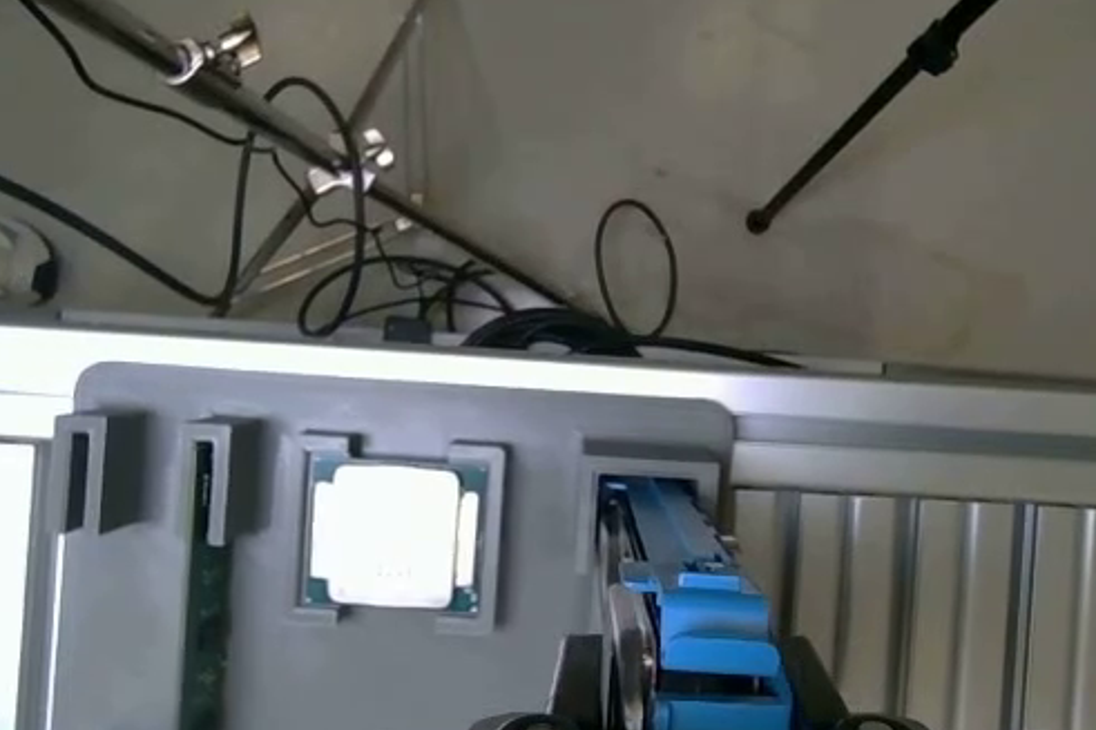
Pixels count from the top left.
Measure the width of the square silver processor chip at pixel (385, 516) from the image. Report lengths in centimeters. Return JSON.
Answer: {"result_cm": 4}
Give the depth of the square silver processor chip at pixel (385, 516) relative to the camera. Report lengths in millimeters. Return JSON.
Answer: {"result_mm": 261}
